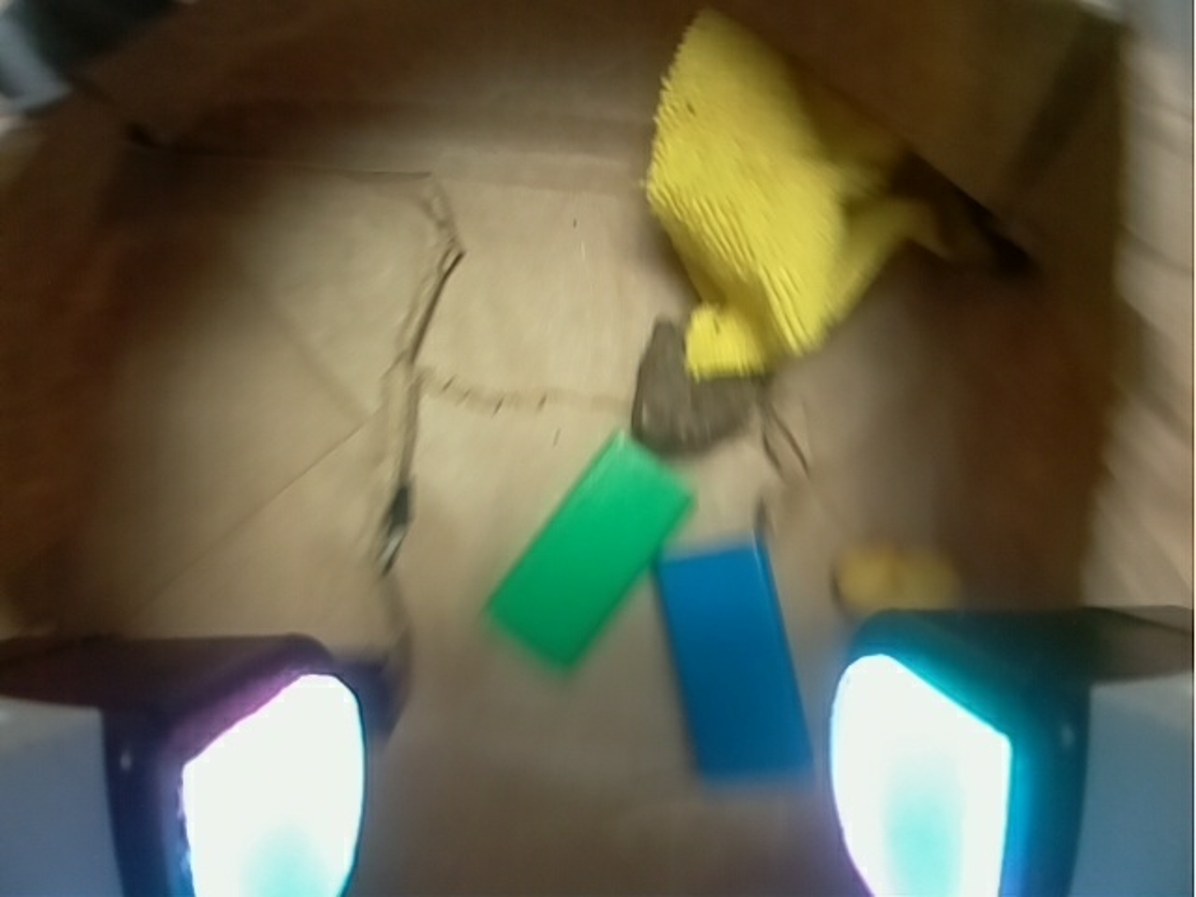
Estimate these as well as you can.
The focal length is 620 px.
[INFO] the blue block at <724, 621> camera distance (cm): 16.8
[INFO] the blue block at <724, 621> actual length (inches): 2.6
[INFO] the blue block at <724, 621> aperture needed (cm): 3.2
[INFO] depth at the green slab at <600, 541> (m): 0.169
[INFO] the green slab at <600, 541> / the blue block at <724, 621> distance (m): 0.040
